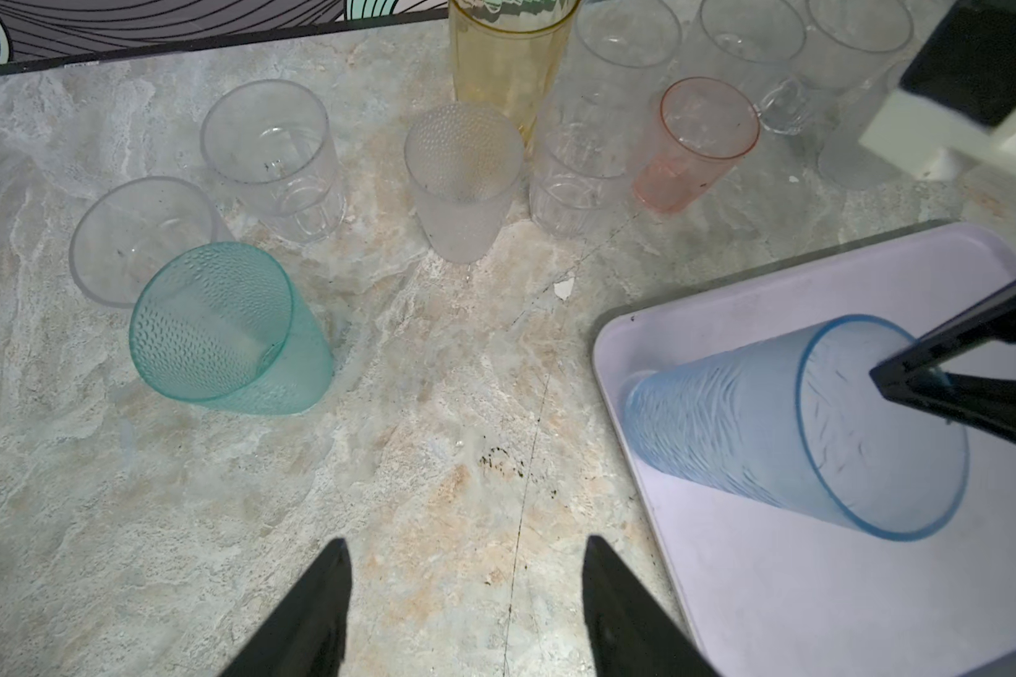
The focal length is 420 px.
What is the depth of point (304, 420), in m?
0.304
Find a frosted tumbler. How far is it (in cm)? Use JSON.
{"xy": [770, 420], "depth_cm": 17.1}
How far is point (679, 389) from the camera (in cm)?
24.0
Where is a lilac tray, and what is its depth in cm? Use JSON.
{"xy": [803, 598], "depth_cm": 27.1}
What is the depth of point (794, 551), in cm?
28.0
